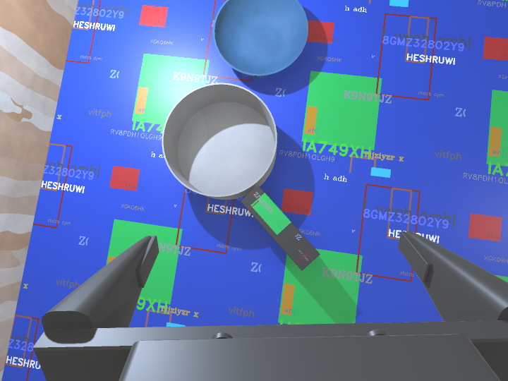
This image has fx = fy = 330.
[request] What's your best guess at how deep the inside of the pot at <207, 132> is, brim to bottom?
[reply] 6.9 centimetres.
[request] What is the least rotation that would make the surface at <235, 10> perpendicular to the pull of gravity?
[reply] 51 degrees.
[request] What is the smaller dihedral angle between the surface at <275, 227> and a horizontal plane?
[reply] 0 degrees.
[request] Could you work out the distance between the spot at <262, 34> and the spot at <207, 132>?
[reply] 19.6 centimetres.
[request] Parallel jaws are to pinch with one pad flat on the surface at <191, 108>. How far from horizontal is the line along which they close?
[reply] 1 degree.
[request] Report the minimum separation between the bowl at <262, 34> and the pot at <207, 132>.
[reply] 3.4 centimetres.
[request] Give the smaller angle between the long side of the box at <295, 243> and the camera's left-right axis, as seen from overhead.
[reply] 48 degrees.
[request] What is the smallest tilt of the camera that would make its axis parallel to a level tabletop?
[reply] 83 degrees.
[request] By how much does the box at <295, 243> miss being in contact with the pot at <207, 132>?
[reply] 0.4 centimetres.
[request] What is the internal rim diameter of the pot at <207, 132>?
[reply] 16.7 centimetres.
